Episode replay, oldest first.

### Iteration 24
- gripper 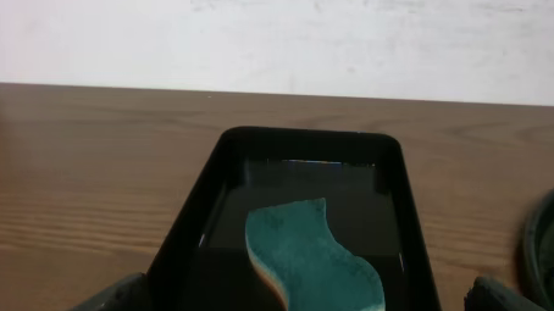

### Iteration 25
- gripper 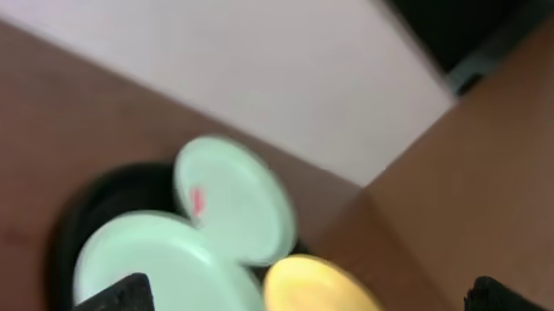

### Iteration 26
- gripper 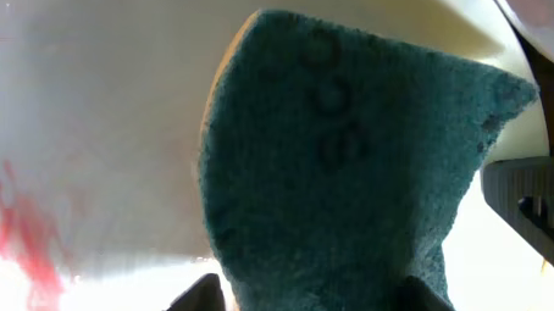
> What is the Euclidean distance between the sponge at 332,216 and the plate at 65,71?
2.5 in
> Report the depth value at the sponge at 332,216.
3.2 in
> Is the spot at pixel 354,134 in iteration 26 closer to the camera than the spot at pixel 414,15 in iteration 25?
yes
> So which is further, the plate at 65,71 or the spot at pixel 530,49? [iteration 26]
the spot at pixel 530,49
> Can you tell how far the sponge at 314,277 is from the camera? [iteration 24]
10.6 in
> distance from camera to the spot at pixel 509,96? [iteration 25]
37.0 in
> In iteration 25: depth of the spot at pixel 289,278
18.9 in
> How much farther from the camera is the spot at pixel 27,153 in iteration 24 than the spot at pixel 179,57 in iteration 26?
15.3 in
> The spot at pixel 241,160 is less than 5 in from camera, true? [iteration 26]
yes
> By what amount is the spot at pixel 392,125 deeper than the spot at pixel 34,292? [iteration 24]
8.4 in
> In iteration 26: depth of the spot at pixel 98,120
3.6 in
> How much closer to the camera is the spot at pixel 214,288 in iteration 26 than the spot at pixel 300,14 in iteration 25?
23.2 in
